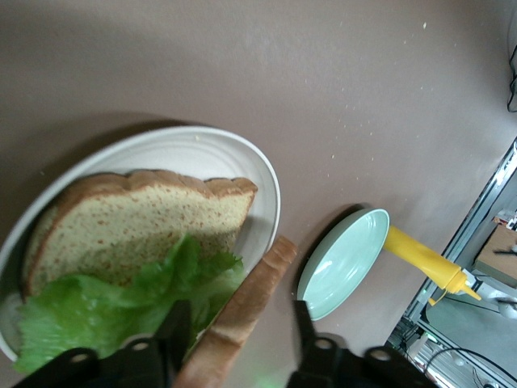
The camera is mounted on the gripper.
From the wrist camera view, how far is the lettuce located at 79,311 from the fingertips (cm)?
9.2 cm
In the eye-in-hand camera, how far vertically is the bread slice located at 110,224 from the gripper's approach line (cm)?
4.5 cm up
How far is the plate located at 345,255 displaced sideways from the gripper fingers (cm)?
14.5 cm to the right
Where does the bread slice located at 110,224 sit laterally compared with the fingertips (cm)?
7.8 cm to the left
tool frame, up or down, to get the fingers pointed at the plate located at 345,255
down
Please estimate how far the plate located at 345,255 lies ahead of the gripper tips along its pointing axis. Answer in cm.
33.4 cm
